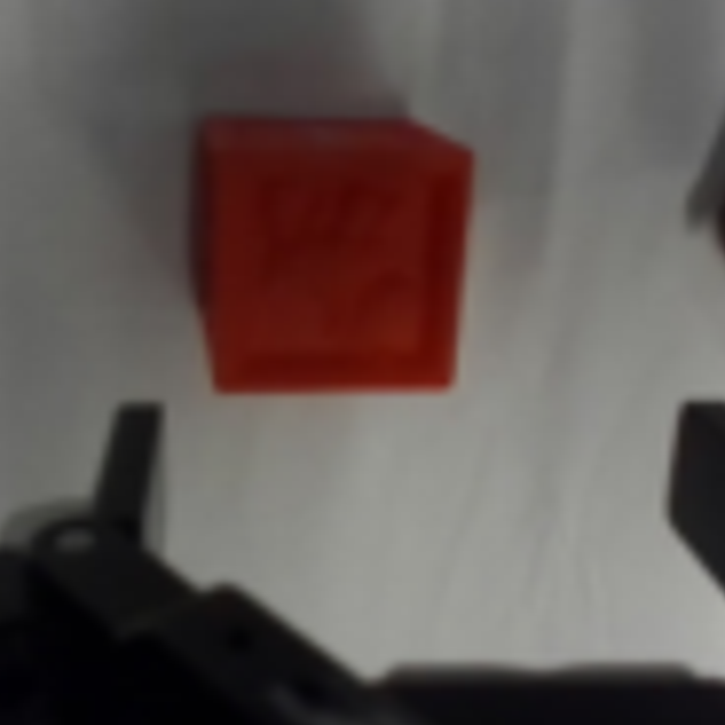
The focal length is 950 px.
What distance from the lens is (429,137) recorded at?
22.2cm

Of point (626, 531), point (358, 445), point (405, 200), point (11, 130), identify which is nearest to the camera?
point (405, 200)

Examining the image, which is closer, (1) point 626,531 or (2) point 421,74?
(2) point 421,74

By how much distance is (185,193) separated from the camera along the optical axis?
24.2 centimetres

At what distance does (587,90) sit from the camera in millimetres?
252

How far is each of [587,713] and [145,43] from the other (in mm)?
191

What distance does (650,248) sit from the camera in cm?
27.1

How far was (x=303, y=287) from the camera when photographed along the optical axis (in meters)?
0.199

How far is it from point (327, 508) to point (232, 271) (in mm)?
108

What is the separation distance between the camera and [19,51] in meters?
0.222

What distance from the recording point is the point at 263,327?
20.0 centimetres

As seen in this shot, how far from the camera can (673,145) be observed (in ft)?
0.858

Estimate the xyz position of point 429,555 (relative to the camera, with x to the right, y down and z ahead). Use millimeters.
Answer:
(19, 57, 293)

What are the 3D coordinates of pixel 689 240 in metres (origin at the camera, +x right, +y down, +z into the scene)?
(0.089, -0.034, 0.272)

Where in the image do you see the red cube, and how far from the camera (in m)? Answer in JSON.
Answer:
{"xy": [334, 248], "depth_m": 0.197}

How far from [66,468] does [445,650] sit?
0.426 ft

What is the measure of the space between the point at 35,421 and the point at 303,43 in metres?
0.125

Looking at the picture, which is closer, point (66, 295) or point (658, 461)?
point (66, 295)
